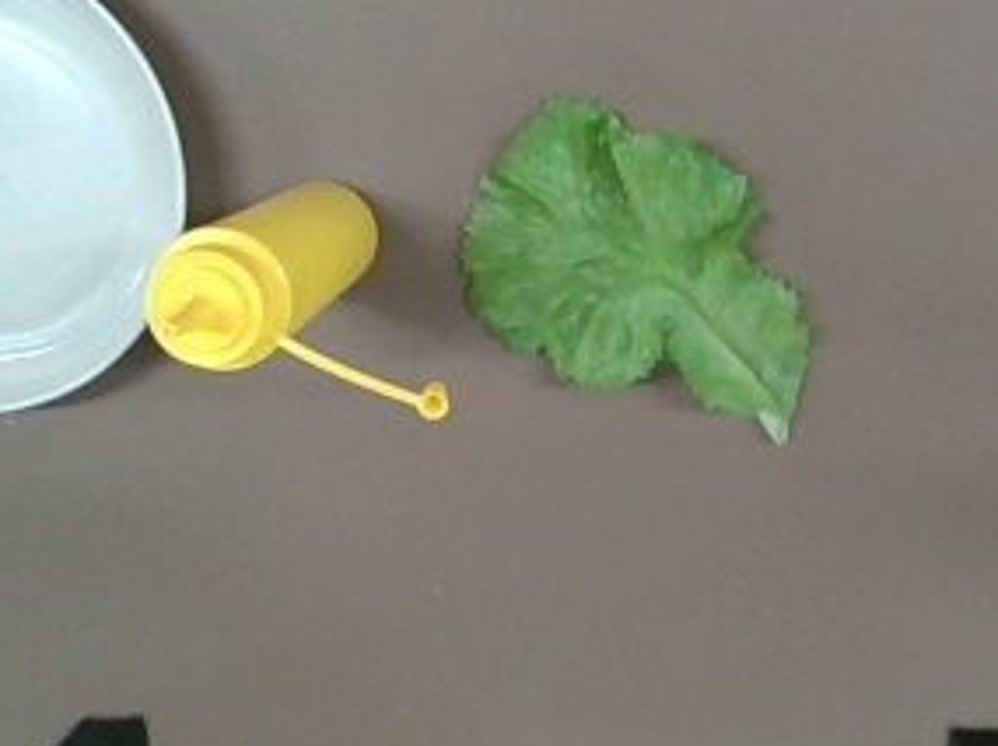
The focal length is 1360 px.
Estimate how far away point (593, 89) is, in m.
0.563
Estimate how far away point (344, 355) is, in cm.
58.7
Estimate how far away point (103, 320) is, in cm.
57.1
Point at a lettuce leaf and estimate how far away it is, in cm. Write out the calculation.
Position in the image: (607, 260)
Edges: (475, 210), (801, 305)
Apparent size = √((801 − 475)² + (305 − 210)²) = 340 px
Physical size ≈ 14.2 cm
Distance from the camera = focal length × physical size ÷ apparent size = 1360 × 14.2 ÷ 340 = 56.8 cm
